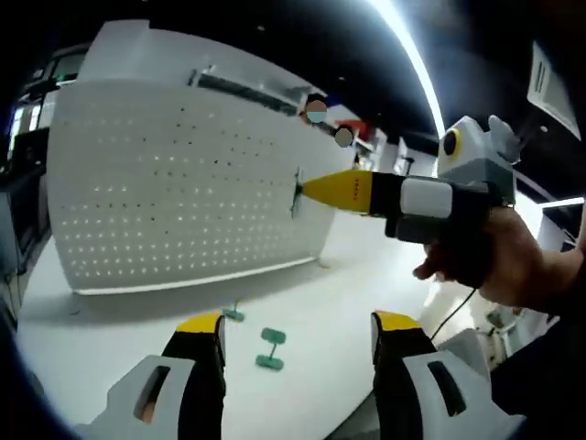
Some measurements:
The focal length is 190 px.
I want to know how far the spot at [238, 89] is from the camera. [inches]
Approximately 79.6 inches
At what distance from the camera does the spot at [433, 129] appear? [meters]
Approximately 3.369 meters
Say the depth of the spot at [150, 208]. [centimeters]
Approximately 25.2 centimeters
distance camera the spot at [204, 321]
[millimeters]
Approximately 89 millimeters
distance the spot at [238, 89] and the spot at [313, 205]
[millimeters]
Approximately 2414 millimeters
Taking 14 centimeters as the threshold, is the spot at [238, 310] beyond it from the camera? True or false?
True
